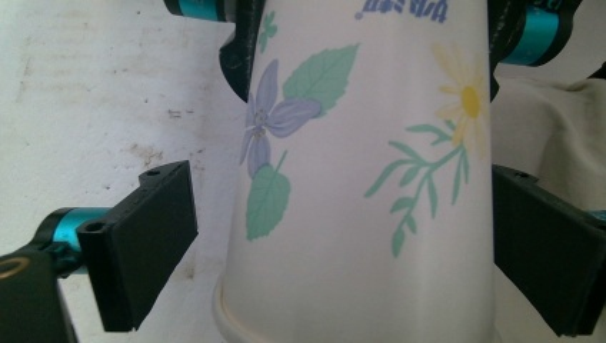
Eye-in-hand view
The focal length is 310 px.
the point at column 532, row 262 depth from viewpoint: 0.070 meters
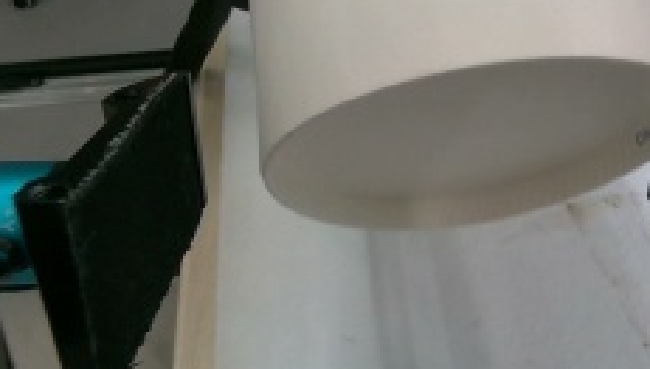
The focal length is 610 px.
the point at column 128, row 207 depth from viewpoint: 0.086 meters
